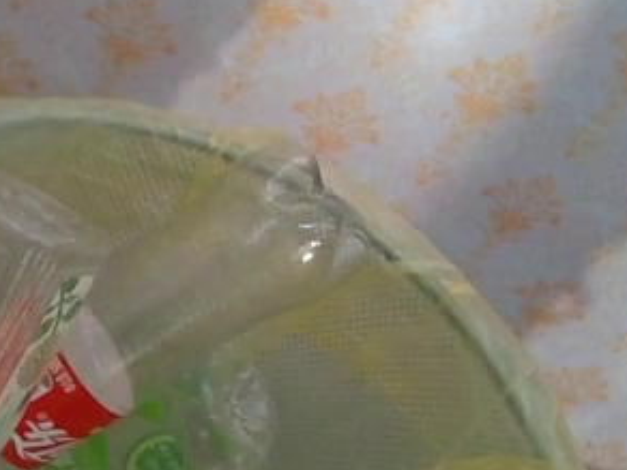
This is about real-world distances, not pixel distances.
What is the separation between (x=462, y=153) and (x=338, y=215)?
229 millimetres

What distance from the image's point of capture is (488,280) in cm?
63.7

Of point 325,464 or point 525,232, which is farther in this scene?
point 525,232

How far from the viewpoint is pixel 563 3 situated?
1.665 ft

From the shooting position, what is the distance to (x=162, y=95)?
20.93 inches

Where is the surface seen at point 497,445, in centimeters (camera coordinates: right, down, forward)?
(6.6, 7.7, 32.6)

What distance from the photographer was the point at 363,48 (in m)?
0.518

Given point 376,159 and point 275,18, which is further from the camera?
point 376,159

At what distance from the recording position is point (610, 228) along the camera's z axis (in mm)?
611

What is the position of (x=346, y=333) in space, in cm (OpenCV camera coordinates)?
(1.3, 4.2, 37.2)

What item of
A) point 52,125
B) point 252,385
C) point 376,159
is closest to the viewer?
point 52,125

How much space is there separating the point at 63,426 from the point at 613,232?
42.5cm

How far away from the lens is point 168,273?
0.374 meters

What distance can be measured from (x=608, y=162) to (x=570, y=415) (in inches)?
9.67

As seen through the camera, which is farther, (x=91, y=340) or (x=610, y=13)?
(x=610, y=13)

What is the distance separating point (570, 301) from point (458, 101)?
19.3cm

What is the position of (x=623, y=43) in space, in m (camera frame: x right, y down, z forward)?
(0.178, -0.112, 0.525)

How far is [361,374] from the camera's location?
0.371 metres

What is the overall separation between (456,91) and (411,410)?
24.7 cm

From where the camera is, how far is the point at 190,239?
365mm

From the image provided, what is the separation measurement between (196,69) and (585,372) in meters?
0.391

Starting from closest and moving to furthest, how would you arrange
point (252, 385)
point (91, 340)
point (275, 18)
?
point (91, 340), point (252, 385), point (275, 18)

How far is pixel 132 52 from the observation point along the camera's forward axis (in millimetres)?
512
